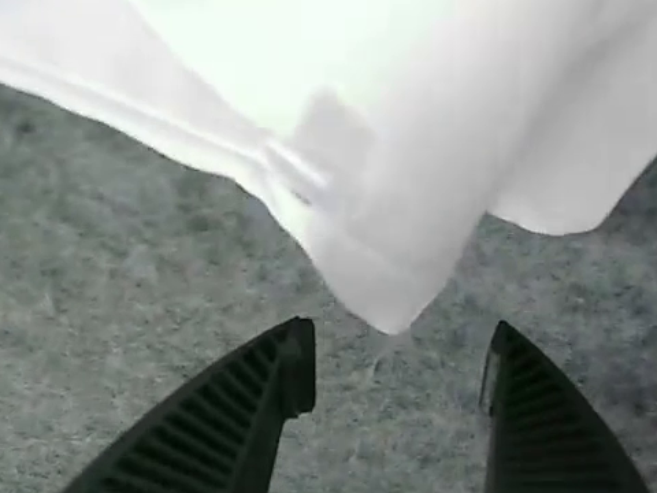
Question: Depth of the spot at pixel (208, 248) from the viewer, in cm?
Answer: 16.3

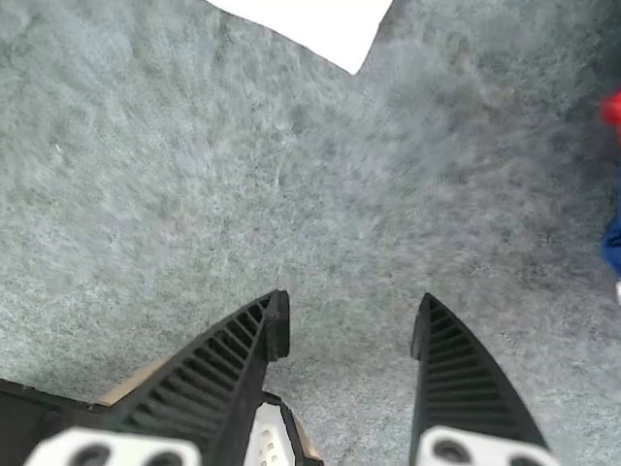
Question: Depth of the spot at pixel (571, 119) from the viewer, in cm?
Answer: 17.6

